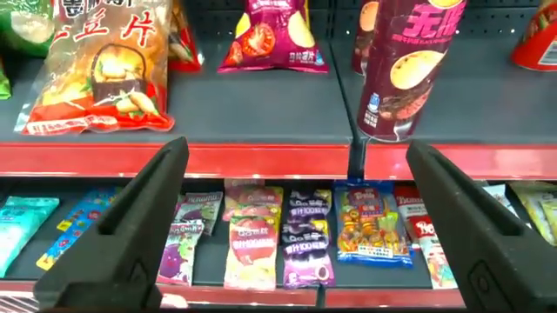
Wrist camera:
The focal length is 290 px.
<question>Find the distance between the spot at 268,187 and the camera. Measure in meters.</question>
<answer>Approx. 0.776 metres</answer>
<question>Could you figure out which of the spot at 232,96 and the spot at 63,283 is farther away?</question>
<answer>The spot at 232,96</answer>
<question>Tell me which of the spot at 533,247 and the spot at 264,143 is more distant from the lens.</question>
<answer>The spot at 264,143</answer>
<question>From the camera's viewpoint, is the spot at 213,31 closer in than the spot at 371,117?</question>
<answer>No</answer>
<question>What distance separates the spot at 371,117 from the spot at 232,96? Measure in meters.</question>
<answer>Approx. 0.185 metres</answer>
